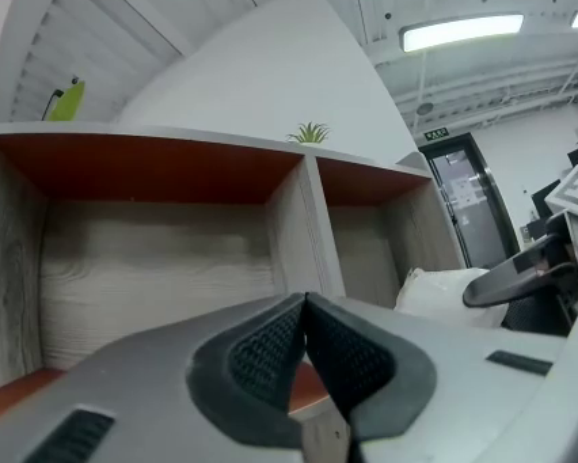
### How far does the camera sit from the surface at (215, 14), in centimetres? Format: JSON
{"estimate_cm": 88.8}

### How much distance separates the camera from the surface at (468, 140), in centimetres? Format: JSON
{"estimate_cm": 222.4}

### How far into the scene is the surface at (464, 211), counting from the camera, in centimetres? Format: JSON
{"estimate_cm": 229.0}

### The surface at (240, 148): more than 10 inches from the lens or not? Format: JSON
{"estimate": false}

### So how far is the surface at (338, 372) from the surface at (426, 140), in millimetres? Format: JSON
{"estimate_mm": 2780}

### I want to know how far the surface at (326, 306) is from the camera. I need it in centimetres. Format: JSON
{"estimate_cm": 10.0}

